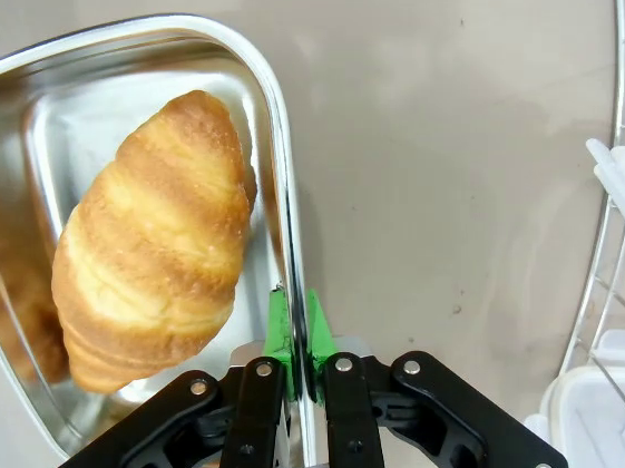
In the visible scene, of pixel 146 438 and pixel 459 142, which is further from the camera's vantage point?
pixel 459 142

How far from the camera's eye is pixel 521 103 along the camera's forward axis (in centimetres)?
14.1

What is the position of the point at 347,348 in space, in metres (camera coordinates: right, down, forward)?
(0.010, 0.034, 0.119)

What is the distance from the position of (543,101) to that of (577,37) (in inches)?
1.34

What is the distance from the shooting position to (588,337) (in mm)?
177

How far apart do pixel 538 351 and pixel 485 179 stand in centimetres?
10.0

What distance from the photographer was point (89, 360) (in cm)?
13.5

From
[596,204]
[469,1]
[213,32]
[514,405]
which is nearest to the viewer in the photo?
[213,32]

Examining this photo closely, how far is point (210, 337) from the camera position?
0.139 m

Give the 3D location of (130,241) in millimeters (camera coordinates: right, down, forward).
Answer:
(-55, 2, 114)

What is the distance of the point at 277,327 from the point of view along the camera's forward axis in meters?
0.127

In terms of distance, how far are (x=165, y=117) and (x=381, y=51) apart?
0.082 metres

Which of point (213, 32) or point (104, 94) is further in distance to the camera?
point (104, 94)

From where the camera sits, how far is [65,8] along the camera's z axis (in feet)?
0.461

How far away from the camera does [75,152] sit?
15.7 centimetres

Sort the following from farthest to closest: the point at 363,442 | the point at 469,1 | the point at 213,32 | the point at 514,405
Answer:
the point at 514,405, the point at 469,1, the point at 213,32, the point at 363,442

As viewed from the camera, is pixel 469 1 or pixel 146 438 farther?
pixel 469 1

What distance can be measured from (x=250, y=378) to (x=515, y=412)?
17.9 centimetres

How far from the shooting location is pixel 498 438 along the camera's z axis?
0.075 meters

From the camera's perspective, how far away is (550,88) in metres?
0.137

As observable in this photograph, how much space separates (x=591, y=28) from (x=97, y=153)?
0.719 ft

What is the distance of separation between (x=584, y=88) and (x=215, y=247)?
15.9 cm

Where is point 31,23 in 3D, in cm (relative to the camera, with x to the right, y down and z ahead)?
(-13.6, -10.1, 14.3)
